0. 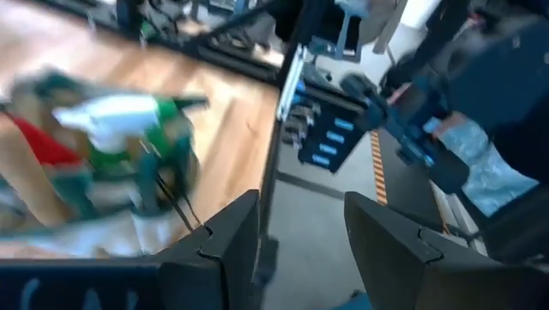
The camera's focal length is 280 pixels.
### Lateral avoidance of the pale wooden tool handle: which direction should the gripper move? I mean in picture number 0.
right

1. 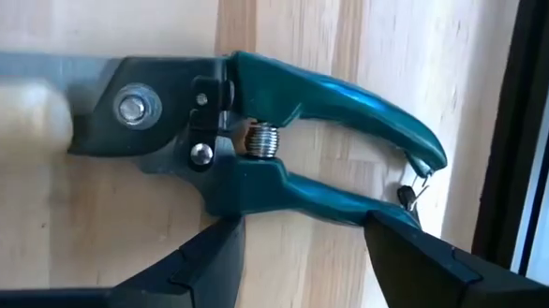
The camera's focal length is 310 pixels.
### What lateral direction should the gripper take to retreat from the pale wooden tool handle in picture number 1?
right

